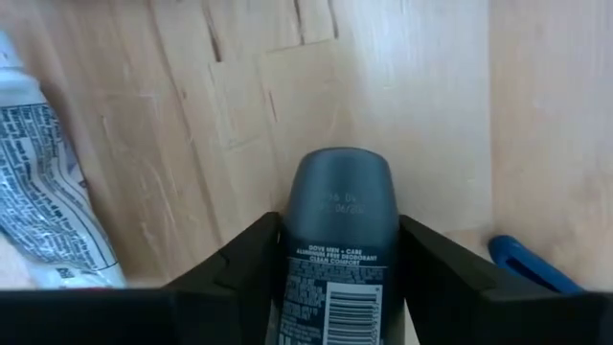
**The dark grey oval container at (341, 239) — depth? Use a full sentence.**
From the viewpoint of this photo, the dark grey oval container at (341, 239) is 81 mm away.

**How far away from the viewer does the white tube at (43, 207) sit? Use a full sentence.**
The white tube at (43, 207) appears at a camera distance of 87 mm.

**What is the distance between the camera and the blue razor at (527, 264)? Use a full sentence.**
The distance from the camera to the blue razor at (527, 264) is 96 mm.

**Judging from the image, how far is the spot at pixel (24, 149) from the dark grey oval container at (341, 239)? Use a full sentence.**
Going straight from the spot at pixel (24, 149) to the dark grey oval container at (341, 239) covers 90 mm.

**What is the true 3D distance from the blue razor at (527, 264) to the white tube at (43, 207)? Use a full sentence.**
Measured point to point, the blue razor at (527, 264) and the white tube at (43, 207) are 146 mm apart.

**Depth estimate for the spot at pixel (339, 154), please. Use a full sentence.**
The scene depth at the spot at pixel (339, 154) is 90 mm.

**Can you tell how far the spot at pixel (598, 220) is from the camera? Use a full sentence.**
The depth of the spot at pixel (598, 220) is 97 mm.

